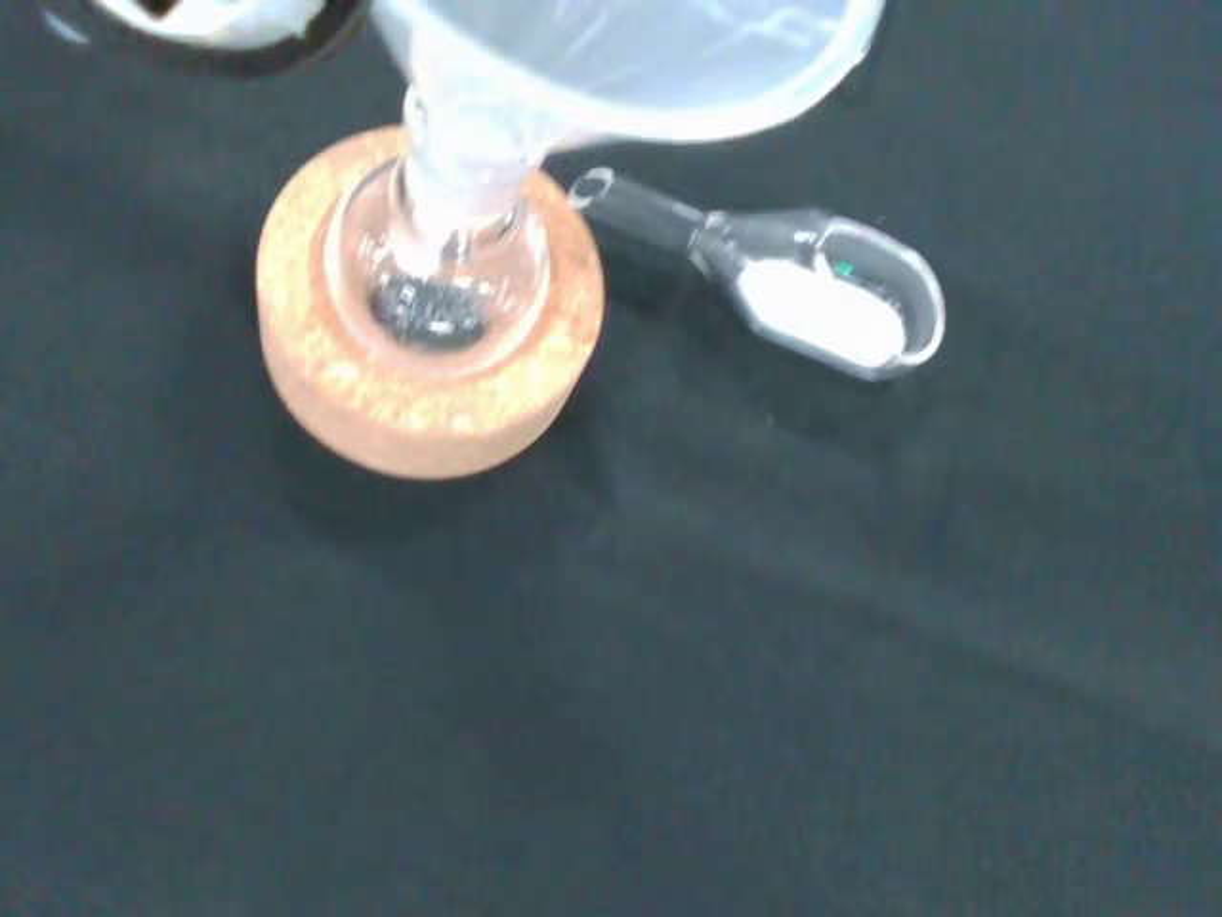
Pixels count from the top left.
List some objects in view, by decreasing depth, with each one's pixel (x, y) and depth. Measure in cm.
white powder: [848, 321], 32.0 cm
glass weighing funnel: [841, 293], 32.0 cm
round cork ring: [369, 411], 25.5 cm

